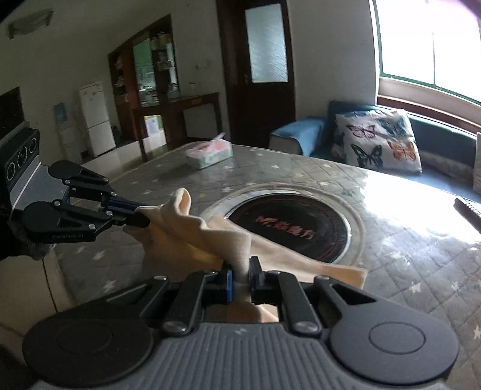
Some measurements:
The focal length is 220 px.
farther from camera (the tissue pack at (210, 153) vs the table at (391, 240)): the tissue pack
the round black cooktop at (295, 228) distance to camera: 393 mm
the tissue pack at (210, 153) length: 148 mm
